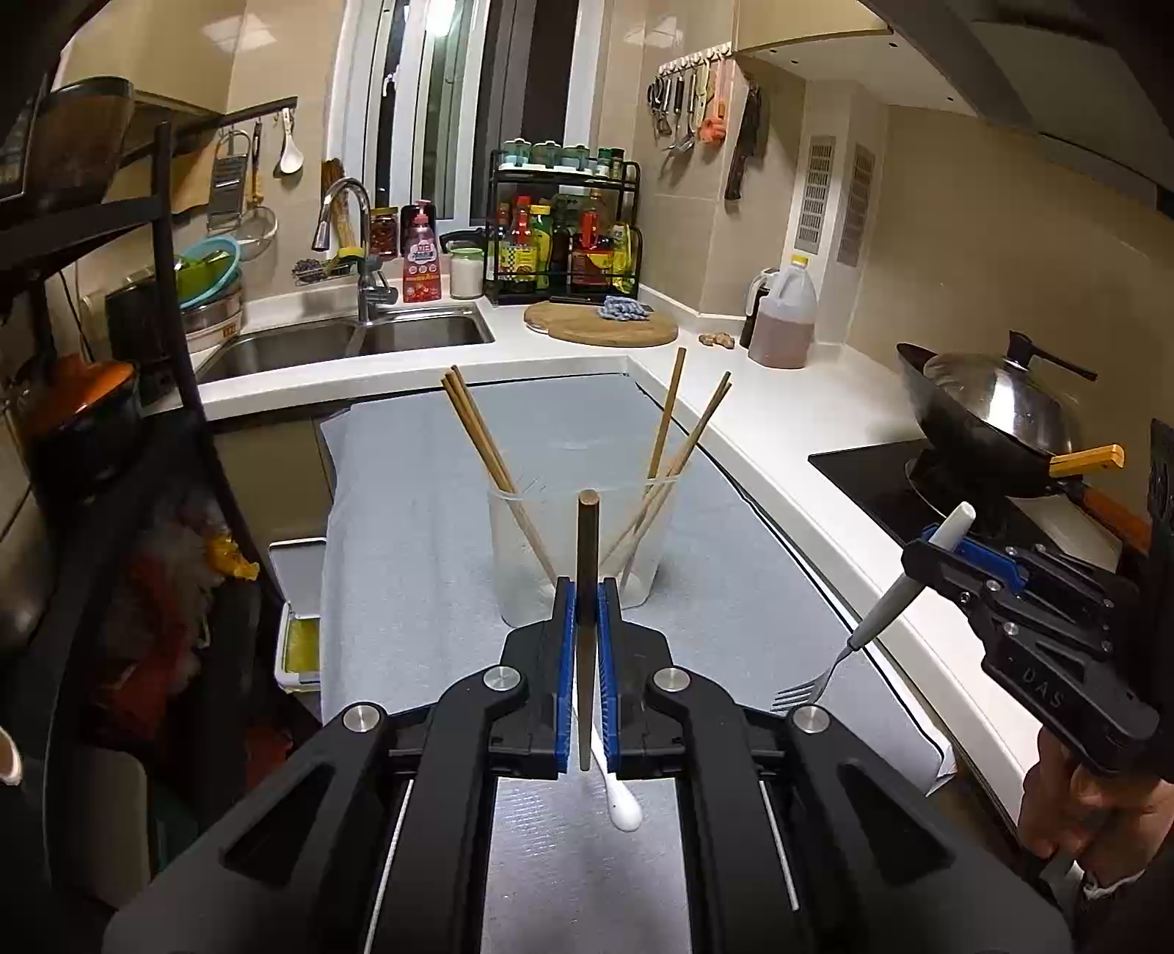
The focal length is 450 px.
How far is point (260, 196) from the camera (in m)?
0.791
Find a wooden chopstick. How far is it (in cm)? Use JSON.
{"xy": [462, 402], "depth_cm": 28.7}
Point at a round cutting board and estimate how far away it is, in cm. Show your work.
Pixel: (569, 323)
Edge pixels: (525, 318), (677, 333)
Size in the image = √((677 − 525)² + (333 − 318)²) = 153 px
True size ≈ 33.6 cm
Distance from the camera = focal length × true size ÷ size in the image = 450 × 33.6 ÷ 153 = 98.8 cm
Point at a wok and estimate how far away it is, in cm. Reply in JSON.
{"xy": [947, 428], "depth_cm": 42.1}
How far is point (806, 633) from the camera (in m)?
0.394
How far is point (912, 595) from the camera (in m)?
0.165
